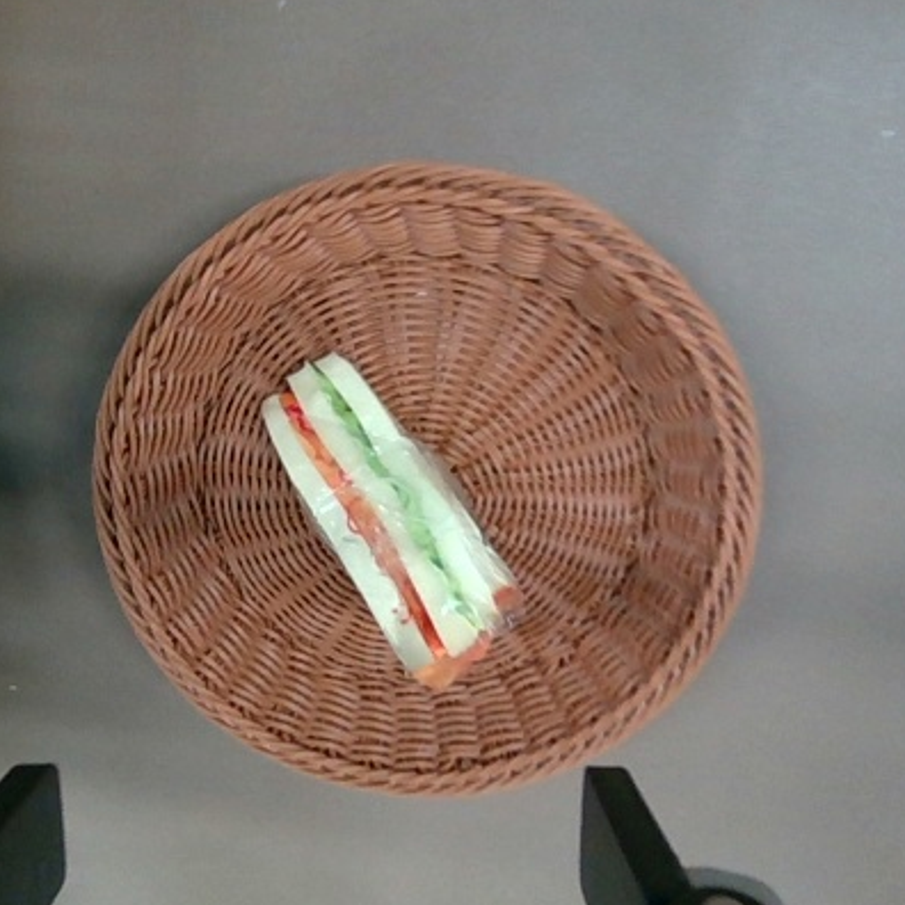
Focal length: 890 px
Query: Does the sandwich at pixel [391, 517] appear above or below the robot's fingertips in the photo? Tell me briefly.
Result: In the photo, the sandwich at pixel [391, 517] is above the robot's fingertips.
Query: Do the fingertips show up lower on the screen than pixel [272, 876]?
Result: No.
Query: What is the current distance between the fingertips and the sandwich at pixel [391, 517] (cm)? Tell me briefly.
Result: About 19.6 cm straight-line.
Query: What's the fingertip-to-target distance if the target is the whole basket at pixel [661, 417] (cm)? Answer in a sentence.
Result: It measures 28.6 cm.
